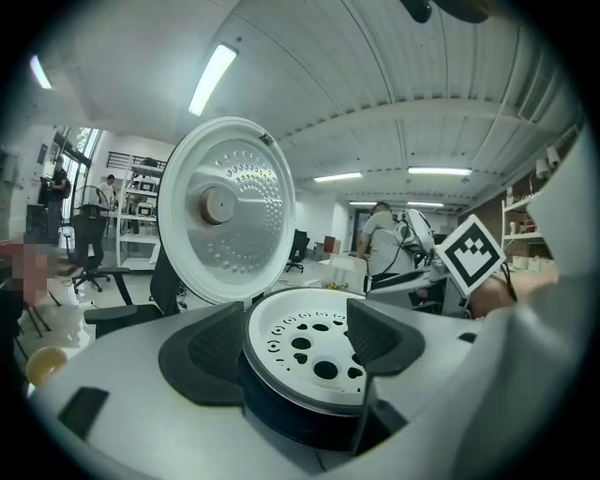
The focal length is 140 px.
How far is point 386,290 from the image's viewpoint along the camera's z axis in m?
0.176

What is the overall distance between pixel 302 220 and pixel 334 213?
132.9 cm

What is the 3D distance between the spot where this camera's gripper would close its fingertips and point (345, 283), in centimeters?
155.3

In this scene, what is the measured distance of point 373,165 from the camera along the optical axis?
302.7 cm

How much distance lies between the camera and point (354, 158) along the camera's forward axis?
2.932 m

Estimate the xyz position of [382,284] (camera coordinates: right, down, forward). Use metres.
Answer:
(0.162, 0.094, 0.238)

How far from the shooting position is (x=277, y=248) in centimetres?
29.3

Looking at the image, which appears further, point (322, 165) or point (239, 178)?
point (322, 165)

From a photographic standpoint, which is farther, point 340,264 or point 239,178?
point 340,264

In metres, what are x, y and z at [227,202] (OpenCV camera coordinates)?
(-0.084, -0.039, 0.156)

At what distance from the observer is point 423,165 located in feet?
7.820

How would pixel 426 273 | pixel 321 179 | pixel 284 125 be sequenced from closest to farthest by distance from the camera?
pixel 426 273 < pixel 284 125 < pixel 321 179

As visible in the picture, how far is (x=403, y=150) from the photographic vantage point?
7.030 feet

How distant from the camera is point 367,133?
197.8 cm

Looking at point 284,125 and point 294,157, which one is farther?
point 294,157

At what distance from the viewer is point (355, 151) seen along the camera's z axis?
8.595 ft

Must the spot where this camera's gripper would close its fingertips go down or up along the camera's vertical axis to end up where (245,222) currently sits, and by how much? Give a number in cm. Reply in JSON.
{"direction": "up", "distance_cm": 7.2}

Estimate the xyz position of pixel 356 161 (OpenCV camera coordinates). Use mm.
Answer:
(1408, -1766, 3028)

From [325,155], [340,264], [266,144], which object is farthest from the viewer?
[325,155]

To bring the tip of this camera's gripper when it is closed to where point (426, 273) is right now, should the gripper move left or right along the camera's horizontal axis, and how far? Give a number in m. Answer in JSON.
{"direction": "right", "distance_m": 0.180}

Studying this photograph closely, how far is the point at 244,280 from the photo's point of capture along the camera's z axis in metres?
0.199

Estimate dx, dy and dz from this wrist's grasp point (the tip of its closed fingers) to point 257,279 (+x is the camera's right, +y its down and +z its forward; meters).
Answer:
(-0.076, 0.021, 0.115)

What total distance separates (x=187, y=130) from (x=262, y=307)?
3.657 meters

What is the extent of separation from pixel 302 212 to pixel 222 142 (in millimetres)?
5693

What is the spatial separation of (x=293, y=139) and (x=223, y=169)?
2.823 m

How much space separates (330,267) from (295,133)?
2426 mm

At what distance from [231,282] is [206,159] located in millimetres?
152
